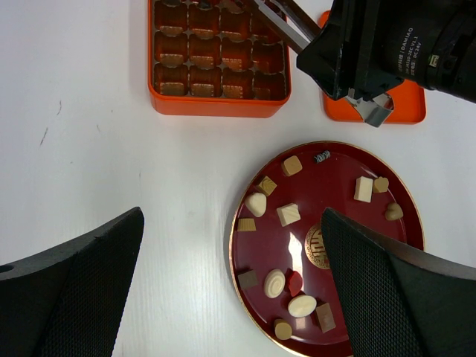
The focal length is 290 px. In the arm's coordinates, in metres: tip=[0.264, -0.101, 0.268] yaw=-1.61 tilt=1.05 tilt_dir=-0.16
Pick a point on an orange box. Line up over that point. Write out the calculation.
Orange box: at (184, 76)
Where the gripper would land: (194, 223)
Offset right in the image ≈ -0.022 m
Offset up in the image ≈ 0.196 m
Image right, in the arm's axes = (cos(yaw), sin(yaw)) = (cos(-1.61), sin(-1.61)) = (-0.039, -0.999)
Image up, in the arm's axes = (-sin(yaw), cos(yaw)) = (0.999, -0.039)
Move = offset right × image right + offset up × image up = -0.022 × (-0.039, -0.999) + 0.196 × (0.999, -0.039) = (0.197, 0.014) m
Goal = tip + move = (0.264, -0.101) + (0.197, 0.014) = (0.461, -0.087) m
Distance to move = √(0.197² + 0.014²) = 0.197 m
Lined up before the move (within 0.02 m)? 0.197 ≥ 0.02, so no
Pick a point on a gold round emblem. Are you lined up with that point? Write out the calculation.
Gold round emblem: at (316, 253)
Where the gripper would land: (194, 223)
Offset right in the image ≈ 0.175 m
Offset up in the image ≈ -0.042 m
Image right, in the arm's axes = (cos(yaw), sin(yaw)) = (cos(-1.61), sin(-1.61)) = (-0.039, -0.999)
Image up, in the arm's axes = (-sin(yaw), cos(yaw)) = (0.999, -0.039)
Move = offset right × image right + offset up × image up = 0.175 × (-0.039, -0.999) + (-0.042) × (0.999, -0.039) = (-0.049, -0.173) m
Goal = tip + move = (0.264, -0.101) + (-0.049, -0.173) = (0.215, -0.274) m
Distance to move = √((-0.049)² + (-0.173)²) = 0.180 m
Lined up (within 0.02 m)? 0.180 ≥ 0.02, so no
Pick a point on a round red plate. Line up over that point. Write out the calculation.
Round red plate: at (323, 185)
Where the gripper would land: (194, 223)
Offset right in the image ≈ 0.188 m
Offset up in the image ≈ 0.056 m
Image right, in the arm's axes = (cos(yaw), sin(yaw)) = (cos(-1.61), sin(-1.61)) = (-0.039, -0.999)
Image up, in the arm's axes = (-sin(yaw), cos(yaw)) = (0.999, -0.039)
Move = offset right × image right + offset up × image up = 0.188 × (-0.039, -0.999) + 0.056 × (0.999, -0.039) = (0.049, -0.190) m
Goal = tip + move = (0.264, -0.101) + (0.049, -0.190) = (0.313, -0.291) m
Distance to move = √(0.049² + (-0.190)²) = 0.196 m
Lined up before the move (within 0.02 m)? 0.196 ≥ 0.02, so no
